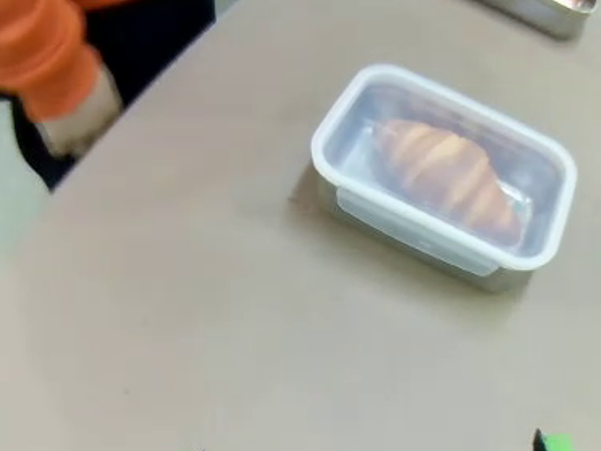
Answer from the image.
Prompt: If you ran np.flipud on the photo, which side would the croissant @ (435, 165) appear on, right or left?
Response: Right

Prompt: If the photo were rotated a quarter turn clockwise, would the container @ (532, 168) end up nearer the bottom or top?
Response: Bottom

